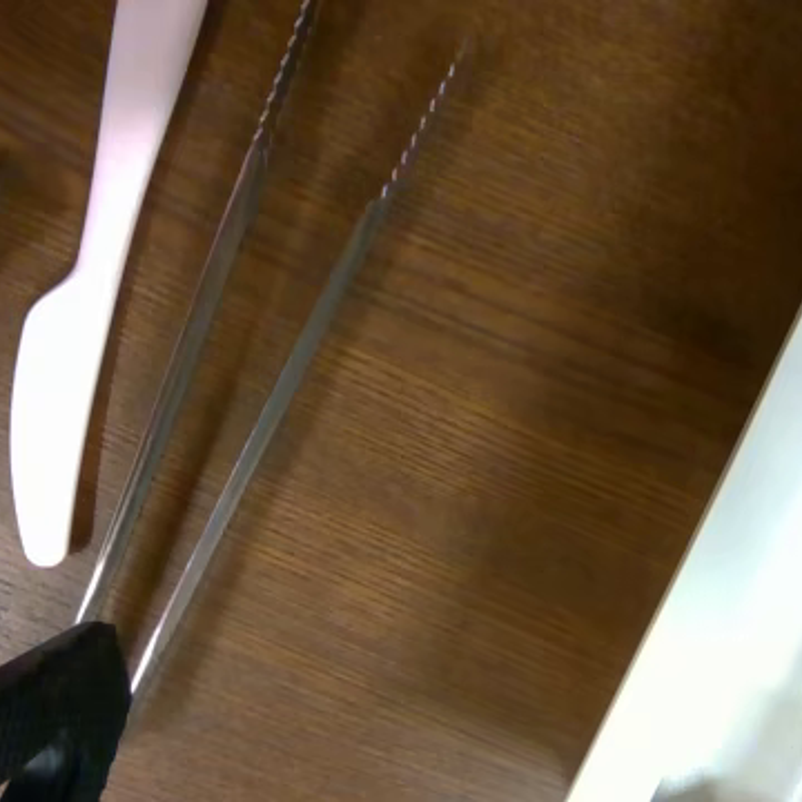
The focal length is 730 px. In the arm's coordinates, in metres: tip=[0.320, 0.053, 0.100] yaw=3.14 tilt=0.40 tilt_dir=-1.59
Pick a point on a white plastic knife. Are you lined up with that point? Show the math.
White plastic knife: pixel (54, 386)
Going straight down, the gripper lands at: (469, 501)
Gap right in the picture ≈ -0.114 m
Gap up in the picture ≈ 0.032 m
Picture right, in the arm's axes = (cos(yaw), sin(yaw)) = (cos(3.14), sin(3.14)) = (-1.000, 0.002)
Picture up, in the arm's axes = (-sin(yaw), cos(yaw)) = (-0.002, -1.000)
Move = gap right · picture right + gap up · picture up = -0.114 · (-1.000, 0.002) + 0.032 · (-0.002, -1.000) = (0.114, -0.032) m
Target = tip + move = (0.320, 0.053) + (0.114, -0.032) = (0.434, 0.021) m
Distance to move = √(0.114² + (-0.032)²) = 0.118 m
Lined up (within 0.02 m)? 0.118 ≥ 0.02, so no
